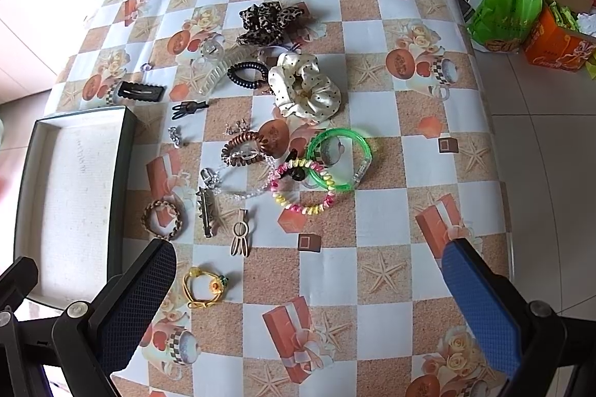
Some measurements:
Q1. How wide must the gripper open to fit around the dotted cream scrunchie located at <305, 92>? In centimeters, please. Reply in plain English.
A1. The dotted cream scrunchie located at <305, 92> is roughly 10 cm across.

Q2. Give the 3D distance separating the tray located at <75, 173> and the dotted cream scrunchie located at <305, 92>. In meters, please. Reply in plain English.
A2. A string stretched from the tray located at <75, 173> to the dotted cream scrunchie located at <305, 92> would measure 0.37 m.

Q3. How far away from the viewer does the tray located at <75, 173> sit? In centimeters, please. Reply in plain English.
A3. Looking through the camera, the tray located at <75, 173> is about 38 cm away.

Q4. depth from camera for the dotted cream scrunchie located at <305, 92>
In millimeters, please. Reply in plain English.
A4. In this image, the depth of the dotted cream scrunchie located at <305, 92> is roughly 392 mm.

